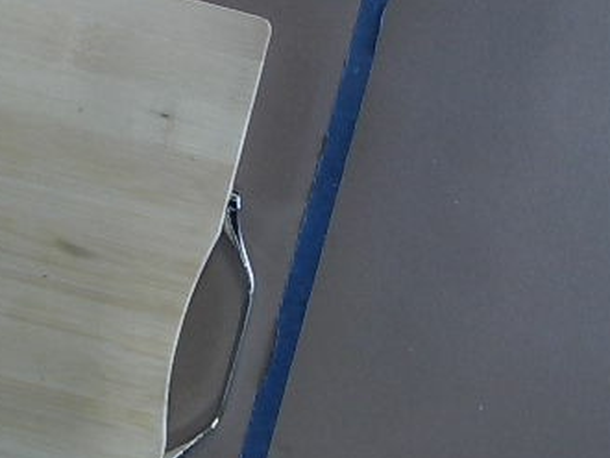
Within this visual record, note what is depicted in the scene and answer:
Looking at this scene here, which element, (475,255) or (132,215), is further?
(475,255)

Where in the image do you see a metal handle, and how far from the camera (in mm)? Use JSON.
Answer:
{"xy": [239, 333], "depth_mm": 328}

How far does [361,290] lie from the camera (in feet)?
1.10

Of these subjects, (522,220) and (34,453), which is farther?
(522,220)

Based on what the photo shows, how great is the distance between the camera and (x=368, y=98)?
0.33 metres

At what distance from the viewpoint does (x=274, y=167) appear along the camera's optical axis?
12.77 inches

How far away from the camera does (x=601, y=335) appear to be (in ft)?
1.14

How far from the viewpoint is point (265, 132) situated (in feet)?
1.06

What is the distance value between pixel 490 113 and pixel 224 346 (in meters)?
0.14

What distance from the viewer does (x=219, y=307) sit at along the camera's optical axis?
12.76 inches

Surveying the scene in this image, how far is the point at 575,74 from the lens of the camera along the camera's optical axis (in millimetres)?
337

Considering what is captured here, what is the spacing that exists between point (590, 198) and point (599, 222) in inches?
0.39

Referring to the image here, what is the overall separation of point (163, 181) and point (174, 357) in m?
0.07

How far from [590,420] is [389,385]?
8.0cm

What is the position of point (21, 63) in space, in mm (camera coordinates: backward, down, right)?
(-291, -58, -100)

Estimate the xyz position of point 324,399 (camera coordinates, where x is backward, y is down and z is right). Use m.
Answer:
(-0.337, 0.065, 0.007)

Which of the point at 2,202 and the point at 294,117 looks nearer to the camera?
the point at 2,202

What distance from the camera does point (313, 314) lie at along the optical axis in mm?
333
